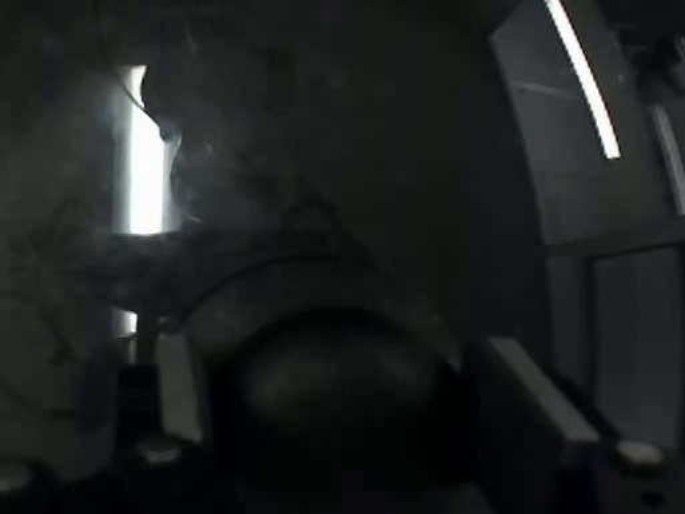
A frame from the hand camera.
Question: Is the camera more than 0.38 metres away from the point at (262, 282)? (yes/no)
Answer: no

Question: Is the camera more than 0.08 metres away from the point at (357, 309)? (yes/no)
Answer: yes

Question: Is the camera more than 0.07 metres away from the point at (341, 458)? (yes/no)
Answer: yes

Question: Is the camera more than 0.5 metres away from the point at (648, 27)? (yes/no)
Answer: no

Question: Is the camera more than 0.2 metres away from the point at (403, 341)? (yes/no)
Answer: no

